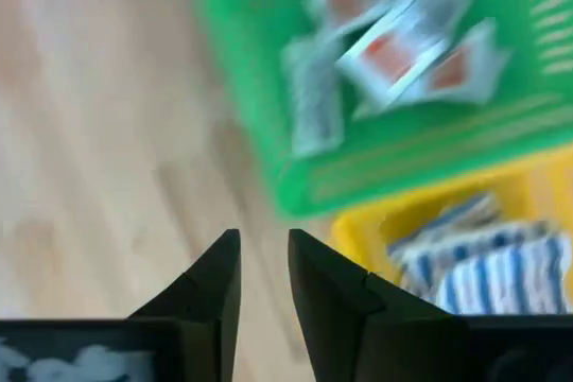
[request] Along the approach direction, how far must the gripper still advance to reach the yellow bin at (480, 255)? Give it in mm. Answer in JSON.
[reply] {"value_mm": 52}
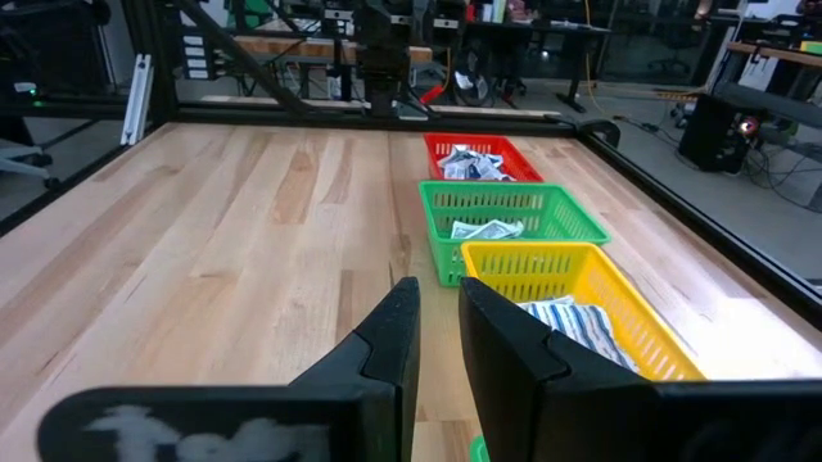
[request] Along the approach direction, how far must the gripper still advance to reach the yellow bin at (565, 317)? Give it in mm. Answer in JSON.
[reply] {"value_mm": 163}
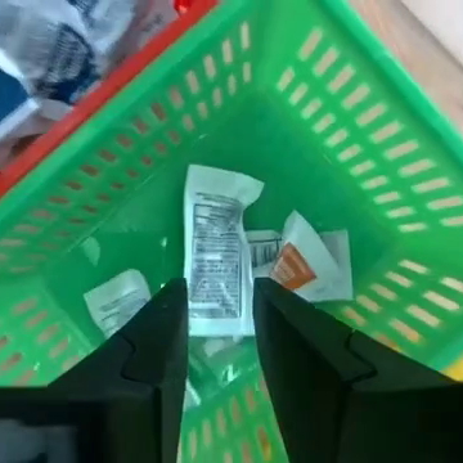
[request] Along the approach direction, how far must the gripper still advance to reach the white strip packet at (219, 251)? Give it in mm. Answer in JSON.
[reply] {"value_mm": 48}
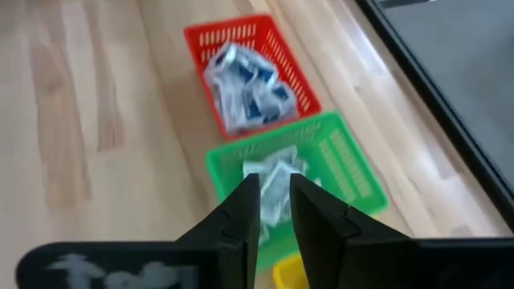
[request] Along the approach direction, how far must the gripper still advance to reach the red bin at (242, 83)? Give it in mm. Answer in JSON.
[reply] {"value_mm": 201}
